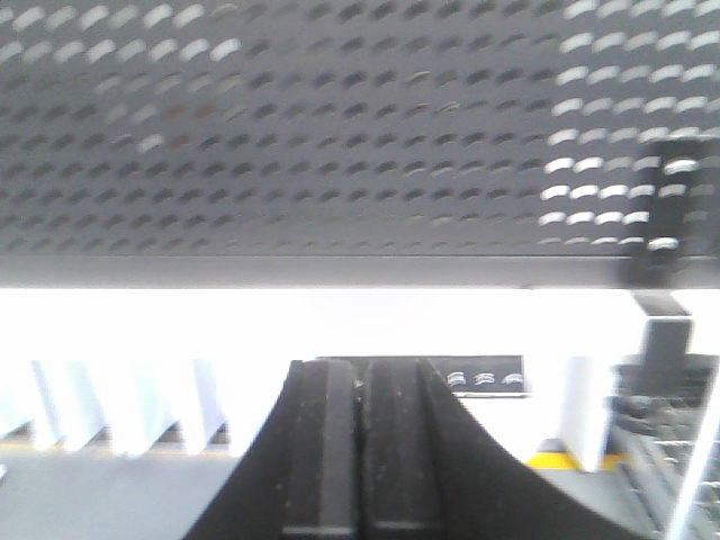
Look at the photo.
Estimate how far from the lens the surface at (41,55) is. 293 millimetres
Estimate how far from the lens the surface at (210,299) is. 346 millimetres
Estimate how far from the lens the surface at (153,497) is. 1208 millimetres
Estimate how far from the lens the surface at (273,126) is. 305 millimetres
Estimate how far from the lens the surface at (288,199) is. 324 millimetres
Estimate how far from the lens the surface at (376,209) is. 325 millimetres
